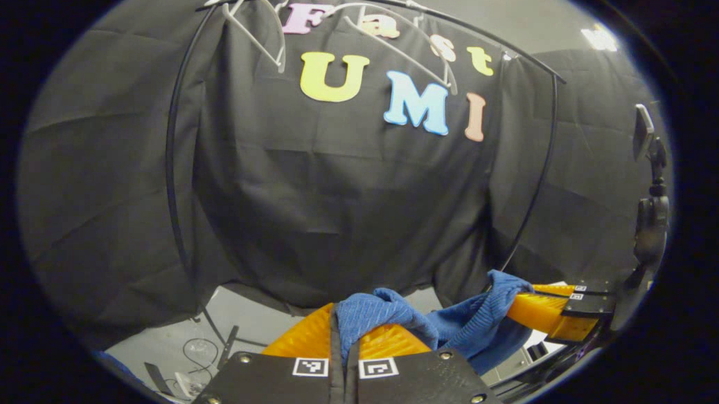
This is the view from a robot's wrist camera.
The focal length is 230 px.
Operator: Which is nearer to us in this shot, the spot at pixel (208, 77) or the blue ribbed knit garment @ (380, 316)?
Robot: the blue ribbed knit garment @ (380, 316)
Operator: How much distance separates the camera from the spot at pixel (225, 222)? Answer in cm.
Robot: 87.3cm
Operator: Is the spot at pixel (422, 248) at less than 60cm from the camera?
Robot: nope
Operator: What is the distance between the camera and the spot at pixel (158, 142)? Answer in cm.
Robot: 59.1cm
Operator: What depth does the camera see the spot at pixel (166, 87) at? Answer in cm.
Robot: 52.7cm
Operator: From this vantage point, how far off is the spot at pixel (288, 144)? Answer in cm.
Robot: 82.5cm
